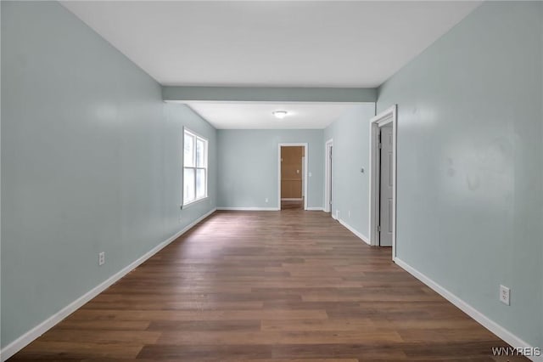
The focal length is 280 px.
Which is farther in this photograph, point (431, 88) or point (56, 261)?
point (431, 88)

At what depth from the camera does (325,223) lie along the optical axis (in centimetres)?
632

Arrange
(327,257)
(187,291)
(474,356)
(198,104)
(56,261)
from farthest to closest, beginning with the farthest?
(198,104) > (327,257) > (187,291) > (56,261) > (474,356)

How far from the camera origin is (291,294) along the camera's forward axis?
8.54 ft

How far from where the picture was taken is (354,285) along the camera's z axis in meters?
2.84

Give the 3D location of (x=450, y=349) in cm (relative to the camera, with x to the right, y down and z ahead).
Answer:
(118, 111, 182)

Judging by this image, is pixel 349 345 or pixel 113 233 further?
pixel 113 233

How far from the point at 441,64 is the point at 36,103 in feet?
10.9

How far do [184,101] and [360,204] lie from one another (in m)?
3.38

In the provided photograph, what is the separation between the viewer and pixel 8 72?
1.68m

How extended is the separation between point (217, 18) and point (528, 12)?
7.04 ft

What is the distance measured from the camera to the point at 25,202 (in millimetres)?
1797

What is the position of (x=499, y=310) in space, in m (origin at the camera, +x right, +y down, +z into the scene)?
(1.60, 0.91, 1.94)

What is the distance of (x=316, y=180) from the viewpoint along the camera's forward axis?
8.41 m

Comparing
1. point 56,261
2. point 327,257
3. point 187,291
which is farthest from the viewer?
point 327,257

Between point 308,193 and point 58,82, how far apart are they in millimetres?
6975

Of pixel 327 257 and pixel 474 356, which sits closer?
pixel 474 356

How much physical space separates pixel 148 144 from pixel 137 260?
4.86ft

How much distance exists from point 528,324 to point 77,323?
10.2 feet

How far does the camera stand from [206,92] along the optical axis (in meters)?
4.09

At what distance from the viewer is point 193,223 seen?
5.92m

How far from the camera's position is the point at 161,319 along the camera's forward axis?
2160 millimetres

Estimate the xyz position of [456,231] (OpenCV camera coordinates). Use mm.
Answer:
(1601, 438, 2396)
